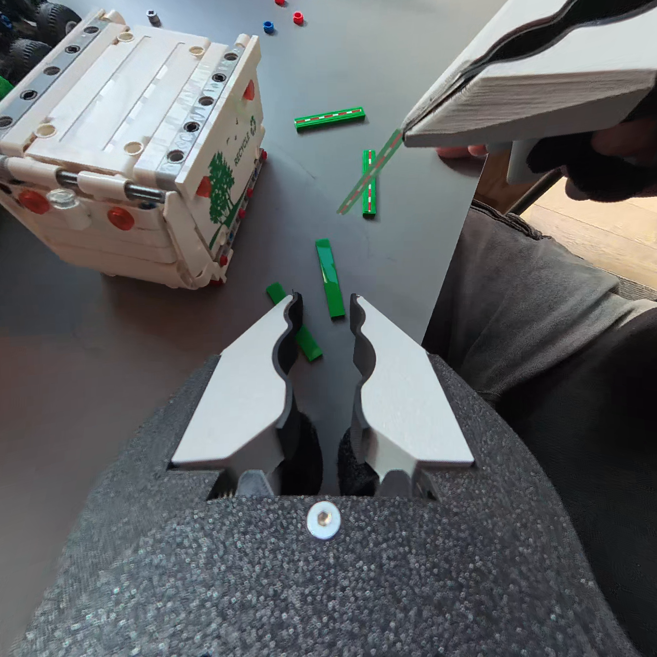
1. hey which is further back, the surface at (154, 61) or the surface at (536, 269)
The surface at (536, 269).
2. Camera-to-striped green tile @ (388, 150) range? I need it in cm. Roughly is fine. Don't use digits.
Eleven centimetres.
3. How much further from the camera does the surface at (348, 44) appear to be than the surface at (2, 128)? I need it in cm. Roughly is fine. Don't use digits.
Eleven centimetres.
